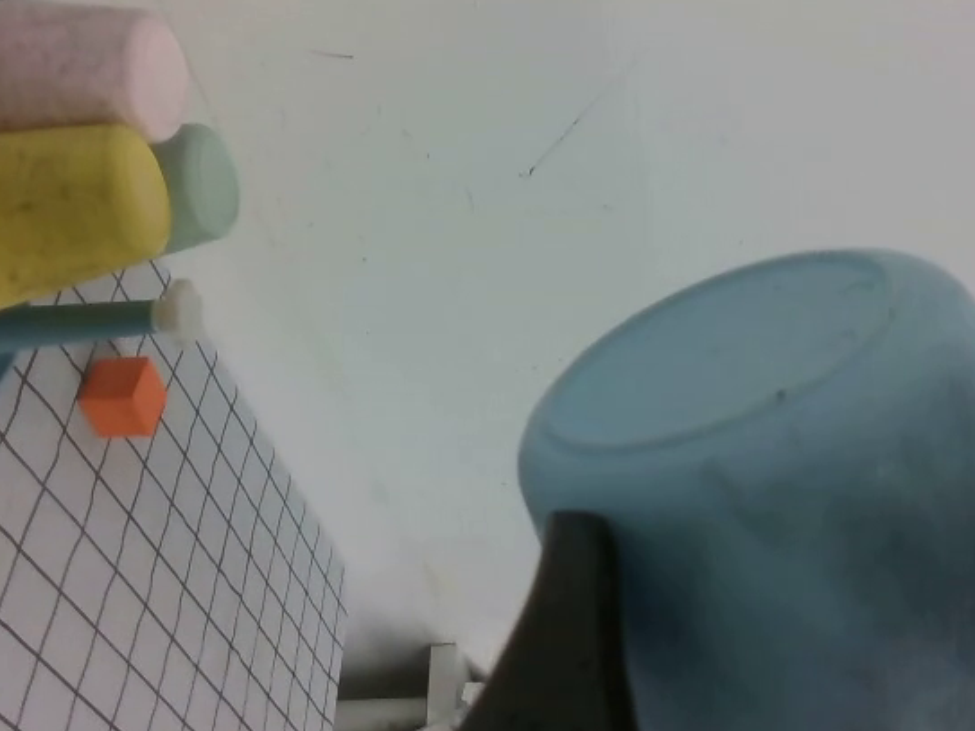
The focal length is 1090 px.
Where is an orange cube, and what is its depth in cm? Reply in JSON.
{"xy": [124, 396], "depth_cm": 71.1}
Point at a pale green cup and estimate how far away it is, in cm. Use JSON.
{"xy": [202, 189], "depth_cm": 57.0}
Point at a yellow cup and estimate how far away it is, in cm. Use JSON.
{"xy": [29, 218], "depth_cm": 47.9}
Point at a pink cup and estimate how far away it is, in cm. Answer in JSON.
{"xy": [65, 63], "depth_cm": 51.6}
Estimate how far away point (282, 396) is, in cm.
96.3
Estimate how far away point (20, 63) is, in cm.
51.9
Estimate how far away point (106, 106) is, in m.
0.52
